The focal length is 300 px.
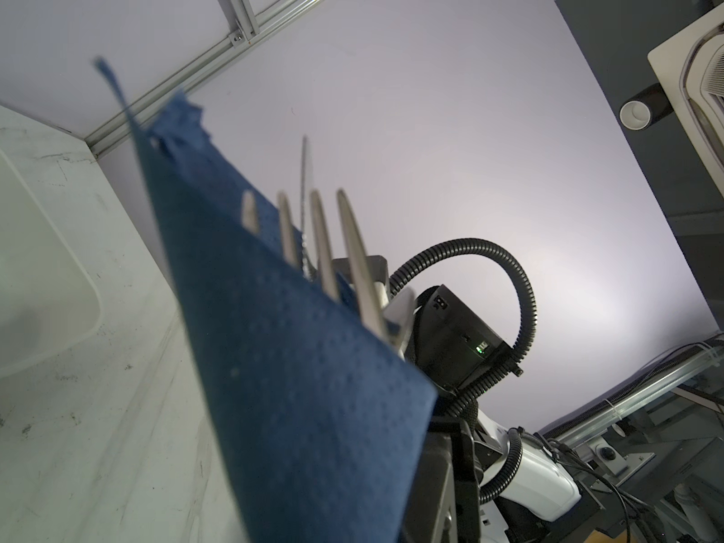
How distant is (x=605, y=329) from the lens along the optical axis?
71.2 centimetres

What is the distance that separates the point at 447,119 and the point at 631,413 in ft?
2.288

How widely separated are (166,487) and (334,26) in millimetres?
787

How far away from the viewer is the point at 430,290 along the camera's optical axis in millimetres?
231

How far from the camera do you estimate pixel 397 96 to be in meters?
0.645

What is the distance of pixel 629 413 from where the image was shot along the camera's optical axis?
69.8cm

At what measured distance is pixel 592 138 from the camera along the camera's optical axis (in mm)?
674

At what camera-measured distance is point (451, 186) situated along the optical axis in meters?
0.669

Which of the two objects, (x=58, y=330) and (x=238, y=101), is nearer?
(x=58, y=330)

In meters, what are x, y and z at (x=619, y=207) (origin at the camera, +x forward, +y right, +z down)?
(0.689, 0.532, -0.125)

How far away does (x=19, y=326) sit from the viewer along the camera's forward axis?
0.925 ft

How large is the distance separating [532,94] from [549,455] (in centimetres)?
62.5

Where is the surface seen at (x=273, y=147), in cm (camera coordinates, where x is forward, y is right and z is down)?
(63.8, -19.3, -24.7)

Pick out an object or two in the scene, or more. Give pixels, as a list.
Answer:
- slim silver metal fork (325, 245)

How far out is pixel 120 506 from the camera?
11.62 inches

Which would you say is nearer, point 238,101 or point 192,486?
point 192,486

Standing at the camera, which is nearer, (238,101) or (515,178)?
(238,101)

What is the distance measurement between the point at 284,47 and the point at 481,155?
46.3 centimetres
